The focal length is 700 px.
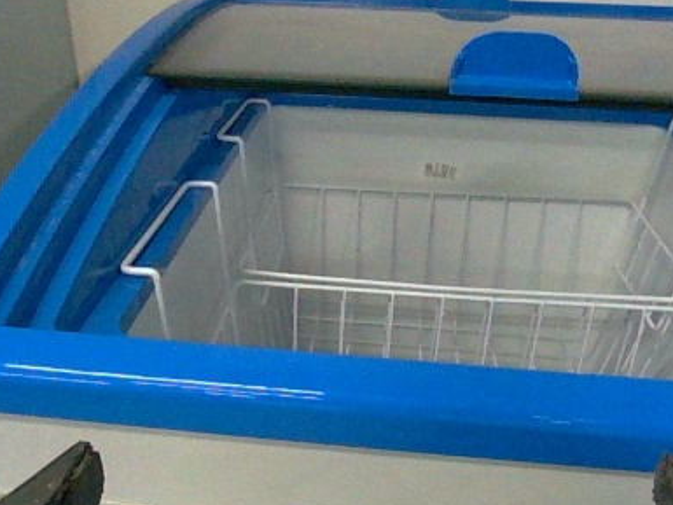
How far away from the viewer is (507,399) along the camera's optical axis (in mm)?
247

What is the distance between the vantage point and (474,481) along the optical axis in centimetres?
26.1

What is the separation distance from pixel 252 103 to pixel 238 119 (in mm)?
42

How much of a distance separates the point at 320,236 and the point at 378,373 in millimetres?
532

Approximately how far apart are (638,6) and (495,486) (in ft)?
2.006

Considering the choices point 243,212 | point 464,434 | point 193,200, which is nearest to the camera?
point 464,434

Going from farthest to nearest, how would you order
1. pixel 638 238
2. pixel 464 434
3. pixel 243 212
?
pixel 638 238
pixel 243 212
pixel 464 434

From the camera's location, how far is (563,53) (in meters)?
0.451

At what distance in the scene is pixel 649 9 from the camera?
2.329ft

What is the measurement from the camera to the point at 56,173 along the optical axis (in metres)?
0.354

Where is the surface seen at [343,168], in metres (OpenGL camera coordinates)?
(0.007, 0.087, -0.749)

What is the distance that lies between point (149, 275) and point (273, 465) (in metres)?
0.148

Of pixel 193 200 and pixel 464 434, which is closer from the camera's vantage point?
pixel 464 434

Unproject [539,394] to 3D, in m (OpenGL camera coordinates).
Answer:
(0.073, -0.051, -0.249)

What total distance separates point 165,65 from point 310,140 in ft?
0.897

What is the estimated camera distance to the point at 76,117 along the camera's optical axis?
0.390 m

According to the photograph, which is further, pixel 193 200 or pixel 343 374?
pixel 193 200

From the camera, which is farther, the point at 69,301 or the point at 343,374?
the point at 69,301

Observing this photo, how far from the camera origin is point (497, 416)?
24.3 cm

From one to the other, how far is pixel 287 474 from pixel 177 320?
0.171 m

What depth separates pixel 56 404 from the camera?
0.846ft

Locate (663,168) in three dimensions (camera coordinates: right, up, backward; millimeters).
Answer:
(325, 82, -713)

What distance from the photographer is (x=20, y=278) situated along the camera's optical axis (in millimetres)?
307
